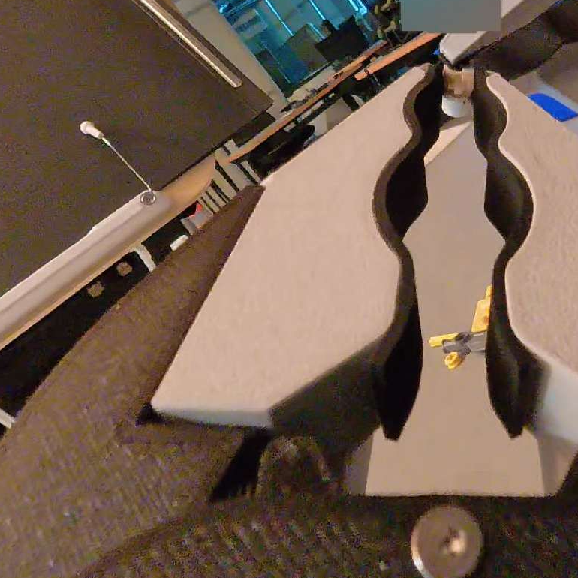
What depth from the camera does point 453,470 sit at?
0.242m

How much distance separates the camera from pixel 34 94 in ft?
1.822

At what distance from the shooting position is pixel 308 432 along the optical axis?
7.3 centimetres

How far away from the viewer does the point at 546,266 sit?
77mm

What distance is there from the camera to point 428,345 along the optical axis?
32.7 cm

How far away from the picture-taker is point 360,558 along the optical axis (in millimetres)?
57

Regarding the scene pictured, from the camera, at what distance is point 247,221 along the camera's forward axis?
3.74 inches

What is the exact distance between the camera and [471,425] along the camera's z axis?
253 millimetres

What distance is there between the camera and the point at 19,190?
20.96 inches
